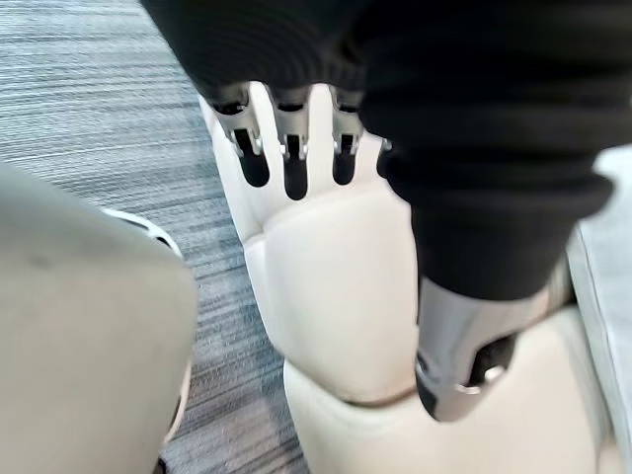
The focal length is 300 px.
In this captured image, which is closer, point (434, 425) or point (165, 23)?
point (165, 23)

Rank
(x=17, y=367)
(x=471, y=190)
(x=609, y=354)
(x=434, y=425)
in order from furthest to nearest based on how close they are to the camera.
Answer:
1. (x=609, y=354)
2. (x=434, y=425)
3. (x=17, y=367)
4. (x=471, y=190)

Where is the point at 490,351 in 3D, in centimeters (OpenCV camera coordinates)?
(3.9, 2.5, 7.0)

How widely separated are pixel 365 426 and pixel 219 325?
37.1 cm

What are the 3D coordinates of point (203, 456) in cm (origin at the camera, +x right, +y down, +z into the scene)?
(-21.0, 37.0, 51.6)

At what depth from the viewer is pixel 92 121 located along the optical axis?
53.4cm

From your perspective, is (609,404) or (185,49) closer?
(185,49)

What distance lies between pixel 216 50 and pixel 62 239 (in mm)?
154

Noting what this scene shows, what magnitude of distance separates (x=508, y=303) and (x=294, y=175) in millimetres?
131

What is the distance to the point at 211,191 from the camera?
1.945 feet

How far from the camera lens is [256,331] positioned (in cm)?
58.9

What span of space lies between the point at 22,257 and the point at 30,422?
0.240 feet

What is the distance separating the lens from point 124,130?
0.550m

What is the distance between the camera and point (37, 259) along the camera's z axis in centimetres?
14.3

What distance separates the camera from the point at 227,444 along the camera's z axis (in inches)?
21.05

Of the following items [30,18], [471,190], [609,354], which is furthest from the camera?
[30,18]

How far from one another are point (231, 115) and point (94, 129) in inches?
22.70

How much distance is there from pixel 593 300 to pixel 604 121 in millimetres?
414

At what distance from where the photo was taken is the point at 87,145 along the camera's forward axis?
0.525 metres

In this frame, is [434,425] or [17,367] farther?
[434,425]

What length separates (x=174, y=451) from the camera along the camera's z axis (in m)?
0.500

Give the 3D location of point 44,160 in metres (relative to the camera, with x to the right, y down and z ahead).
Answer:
(-0.474, -0.142, 0.500)

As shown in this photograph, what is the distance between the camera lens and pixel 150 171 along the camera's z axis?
21.85 inches
